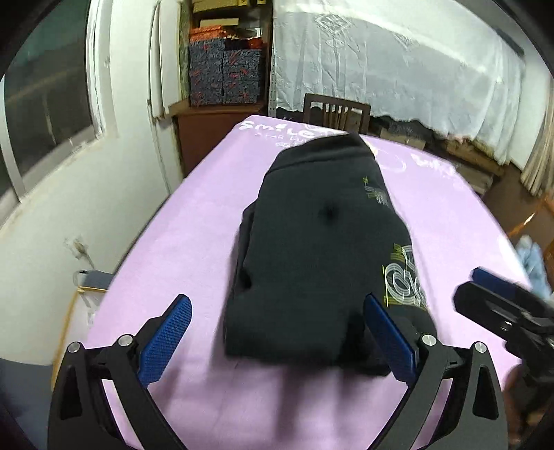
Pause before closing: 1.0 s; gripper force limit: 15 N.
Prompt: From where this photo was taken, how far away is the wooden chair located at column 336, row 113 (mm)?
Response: 896 mm

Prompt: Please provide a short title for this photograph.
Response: Robot Gripper Before a Cloth Bundle

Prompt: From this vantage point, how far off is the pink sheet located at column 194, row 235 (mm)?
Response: 285 mm

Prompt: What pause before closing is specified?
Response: 1.0 s

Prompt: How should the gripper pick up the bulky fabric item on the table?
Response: It should pinch a loose fold of the fabric firmly and lift slowly, so that the item does not slip or unfold.

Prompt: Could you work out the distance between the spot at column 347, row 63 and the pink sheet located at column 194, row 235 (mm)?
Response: 1154 mm

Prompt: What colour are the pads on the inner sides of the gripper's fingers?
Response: The pads are blue.

